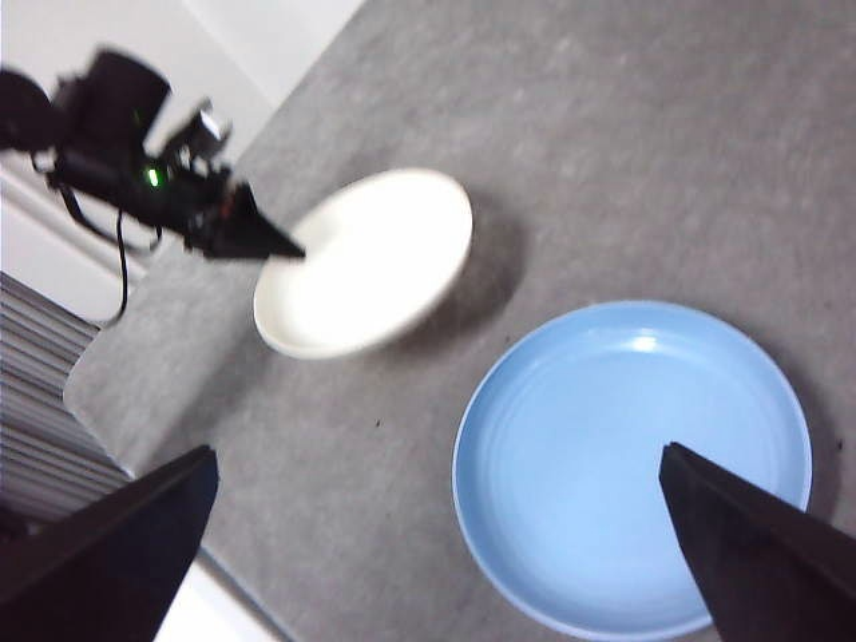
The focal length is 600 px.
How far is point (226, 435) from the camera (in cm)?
54.4
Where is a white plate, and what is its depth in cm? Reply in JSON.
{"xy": [368, 261], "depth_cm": 53.1}
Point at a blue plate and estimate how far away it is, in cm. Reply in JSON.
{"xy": [629, 462], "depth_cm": 35.6}
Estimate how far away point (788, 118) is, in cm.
43.3
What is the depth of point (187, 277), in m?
0.725
